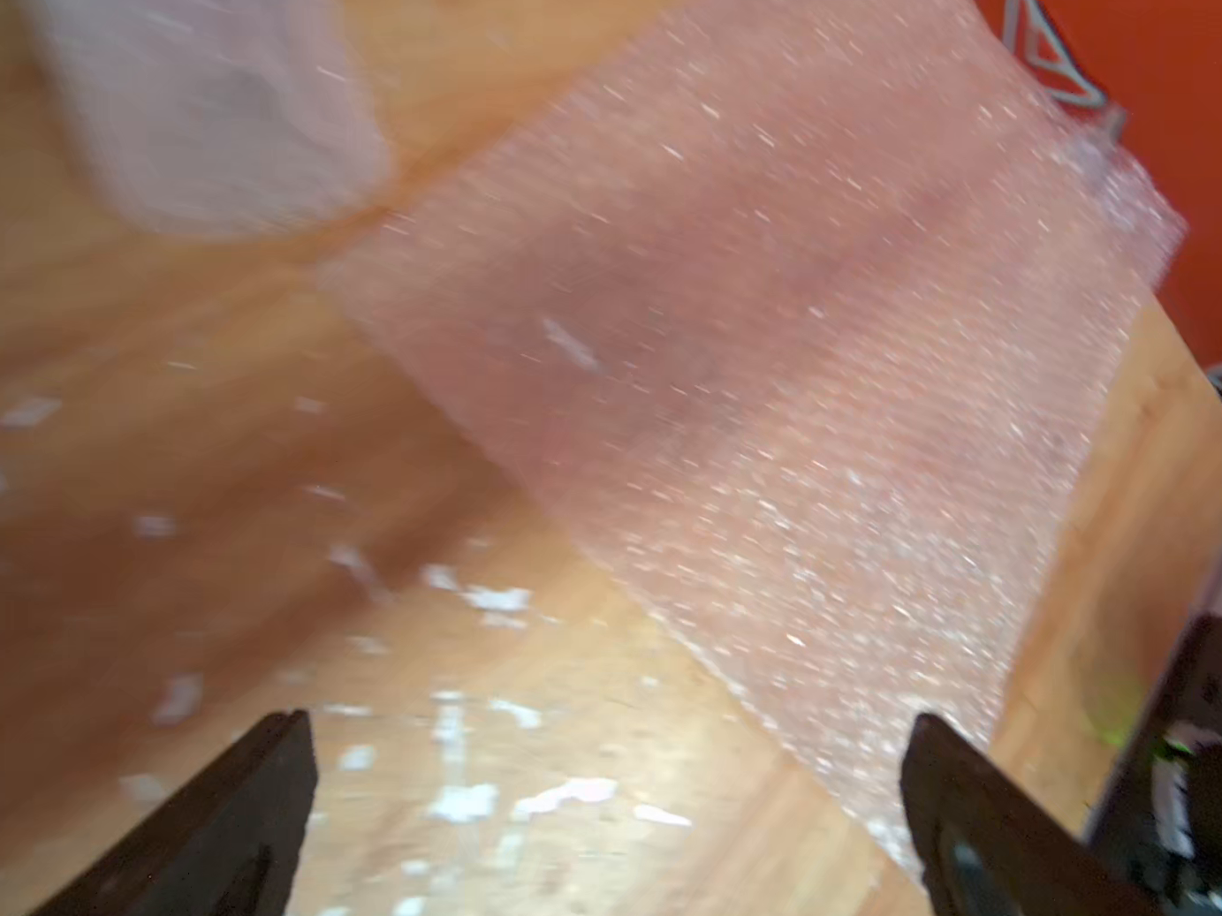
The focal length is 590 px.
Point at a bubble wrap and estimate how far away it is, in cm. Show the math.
Position in the image: (767, 301)
Opposite edges: (584, 81), (1054, 549)
Span in pixels = sqrt((1054 - 584)^2 + (549 - 81)^2) = 663 px
Actual span: about 31.2 cm
Distance from the camera = focal length * actual span / span in pixels = 590 * 31.2 / 663 = 27.8 cm
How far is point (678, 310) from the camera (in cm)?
24.8
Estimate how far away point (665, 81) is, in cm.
27.5
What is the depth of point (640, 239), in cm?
25.0
